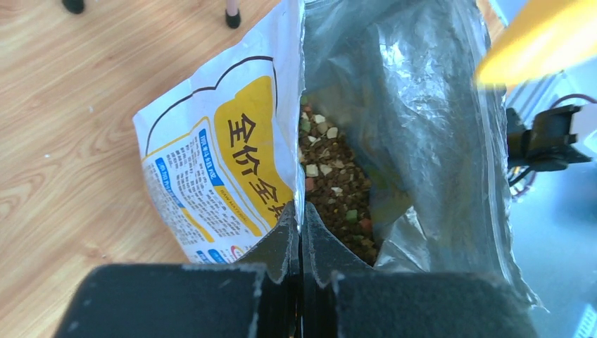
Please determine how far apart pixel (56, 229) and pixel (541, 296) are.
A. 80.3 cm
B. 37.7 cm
A
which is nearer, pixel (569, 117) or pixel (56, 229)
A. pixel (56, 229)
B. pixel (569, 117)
A
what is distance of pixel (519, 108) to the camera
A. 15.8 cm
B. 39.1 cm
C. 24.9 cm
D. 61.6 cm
D
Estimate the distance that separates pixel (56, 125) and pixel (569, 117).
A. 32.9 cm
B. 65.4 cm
B
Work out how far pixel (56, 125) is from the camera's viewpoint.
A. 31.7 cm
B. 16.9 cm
A
